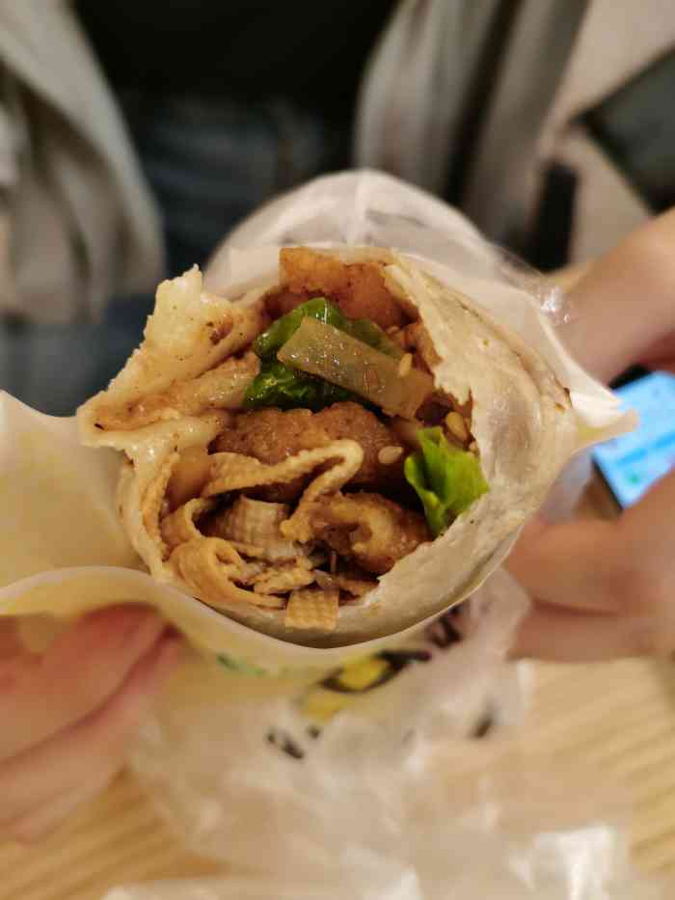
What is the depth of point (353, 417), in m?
0.124
